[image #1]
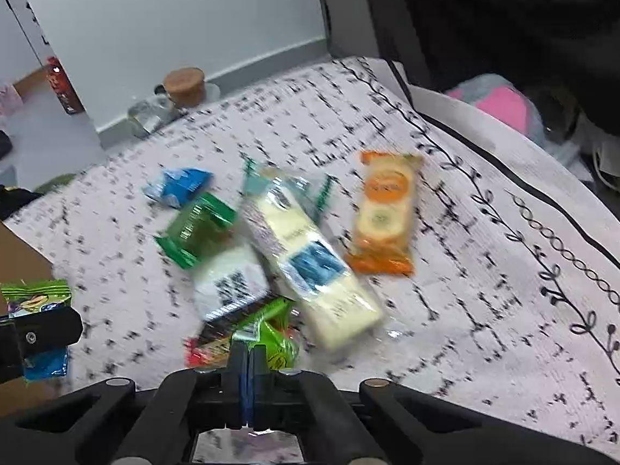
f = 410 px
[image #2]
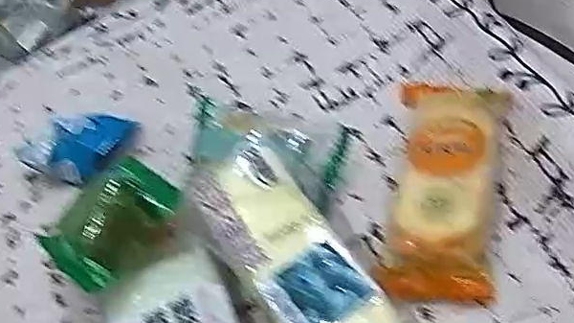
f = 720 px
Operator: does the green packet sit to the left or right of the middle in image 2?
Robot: Left
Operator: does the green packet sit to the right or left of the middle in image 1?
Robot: Left
